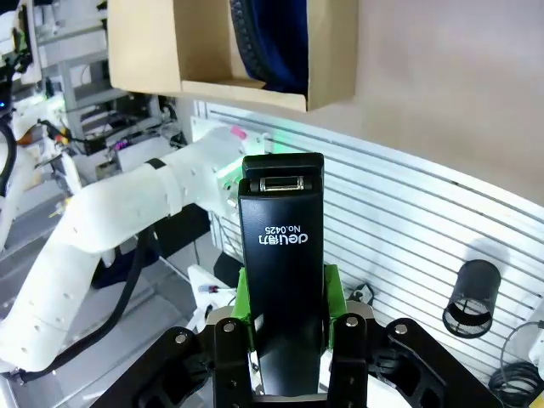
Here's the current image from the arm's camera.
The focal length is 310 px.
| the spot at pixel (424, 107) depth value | 26.8 cm |
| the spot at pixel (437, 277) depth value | 49.5 cm |
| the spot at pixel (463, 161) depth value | 26.6 cm |
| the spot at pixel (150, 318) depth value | 324.4 cm |
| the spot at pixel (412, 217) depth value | 48.1 cm |
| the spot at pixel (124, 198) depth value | 46.9 cm |
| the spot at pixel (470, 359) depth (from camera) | 50.4 cm |
